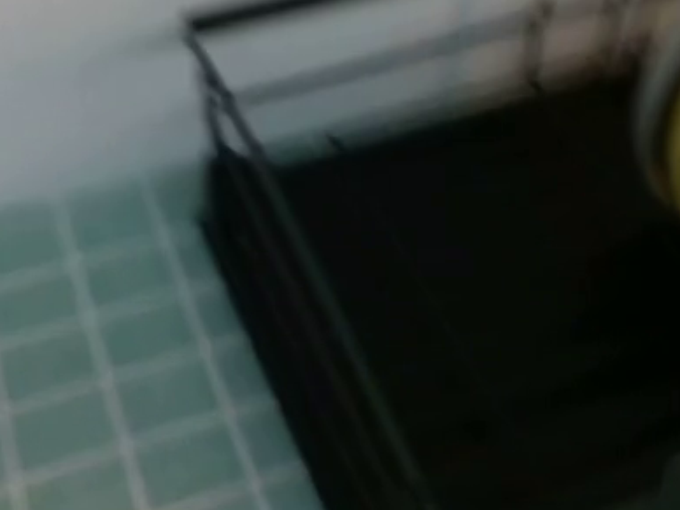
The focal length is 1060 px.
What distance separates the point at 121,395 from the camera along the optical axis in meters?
0.530

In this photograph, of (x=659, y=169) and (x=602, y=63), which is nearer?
(x=659, y=169)

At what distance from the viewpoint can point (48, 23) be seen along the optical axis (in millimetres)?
518

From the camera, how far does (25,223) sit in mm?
613

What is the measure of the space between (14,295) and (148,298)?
0.072 metres

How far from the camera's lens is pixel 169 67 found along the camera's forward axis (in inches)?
22.02

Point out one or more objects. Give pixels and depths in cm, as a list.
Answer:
- rack [475, 319]: 53.5 cm

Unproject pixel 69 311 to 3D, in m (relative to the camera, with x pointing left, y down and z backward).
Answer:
(0.144, 0.030, -0.568)

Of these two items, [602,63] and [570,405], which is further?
[602,63]

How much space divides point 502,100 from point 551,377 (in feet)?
0.665

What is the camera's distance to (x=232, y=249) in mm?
565

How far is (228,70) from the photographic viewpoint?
56.6cm

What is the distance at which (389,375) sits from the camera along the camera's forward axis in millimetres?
511

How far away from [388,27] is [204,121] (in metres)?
0.114

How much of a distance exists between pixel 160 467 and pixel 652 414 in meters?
0.230

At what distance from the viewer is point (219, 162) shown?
56.9 cm

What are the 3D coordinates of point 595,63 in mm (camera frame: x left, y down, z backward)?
(-155, -116, -651)
